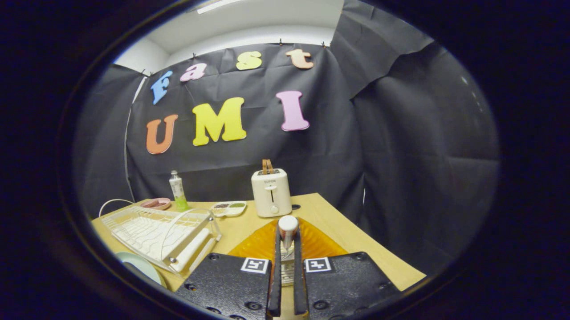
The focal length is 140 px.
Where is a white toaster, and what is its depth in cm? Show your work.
Location: (270, 192)
Opposite edges: (254, 195), (289, 190)
Apparent size = sqrt((289 - 254)**2 + (195 - 190)**2) = 35 px
Actual size ~ 11.3 cm
Depth = focal length * actual size / apparent size = 140 * 11.3 / 35 = 45.2 cm
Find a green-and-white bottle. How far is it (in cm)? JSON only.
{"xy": [178, 191], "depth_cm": 48.4}
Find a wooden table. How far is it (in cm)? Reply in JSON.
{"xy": [352, 240], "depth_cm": 24.5}
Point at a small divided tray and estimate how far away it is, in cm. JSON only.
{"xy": [228, 208], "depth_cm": 52.9}
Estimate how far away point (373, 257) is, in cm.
16.5
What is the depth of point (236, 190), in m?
0.75
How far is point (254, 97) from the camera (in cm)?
76.8
